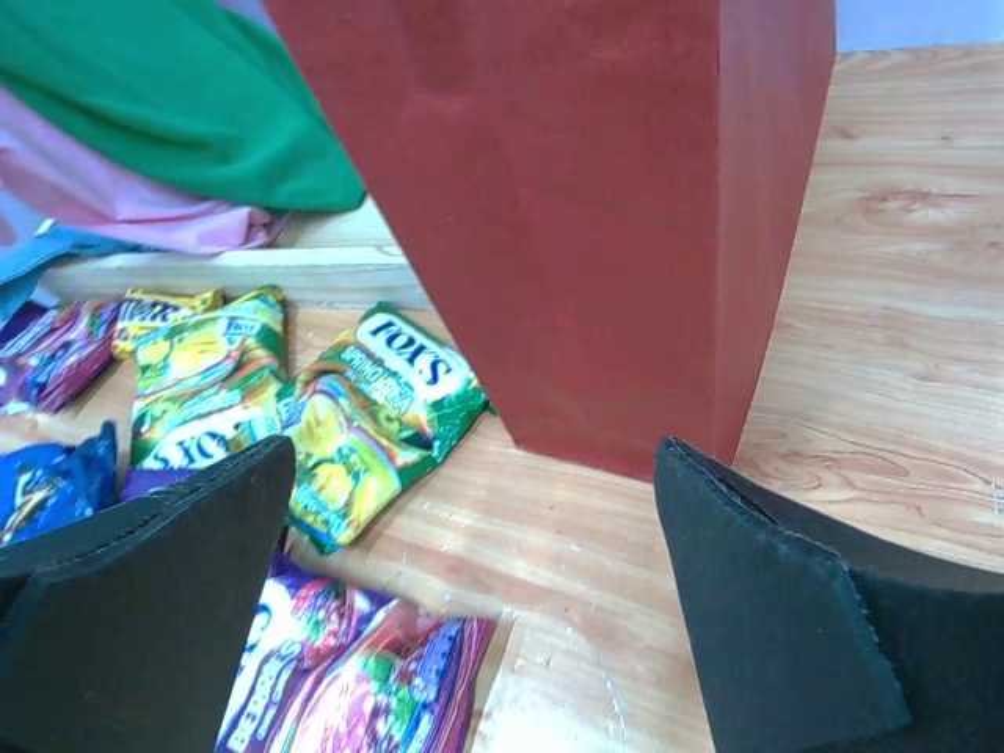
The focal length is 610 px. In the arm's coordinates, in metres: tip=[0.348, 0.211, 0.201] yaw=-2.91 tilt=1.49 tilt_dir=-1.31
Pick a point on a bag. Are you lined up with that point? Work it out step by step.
Bag: pixel (581, 204)
Going straight down, the gripper lands at: (606, 627)
Gap right in the image ≈ 0.036 m, ignoring height (the point only appears left of the landing spot because of the viewpoint)
Gap up in the image ≈ 0.059 m
Image right, in the arm's axes = (cos(yaw), sin(yaw)) = (cos(-2.91), sin(-2.91)) = (-0.973, -0.230)
Image up, in the arm's axes = (-sin(yaw), cos(yaw)) = (0.230, -0.973)
Move = gap right · image right + gap up · image up = 0.036 · (-0.973, -0.230) + 0.059 · (0.230, -0.973) = (-0.021, -0.066) m
New position = tip + move = (0.348, 0.211) + (-0.021, -0.066) = (0.327, 0.145) m
Distance to move = √((-0.021)² + (-0.066)²) = 0.069 m
Lined up (within 0.02 m)? 0.069 ≥ 0.02, so no
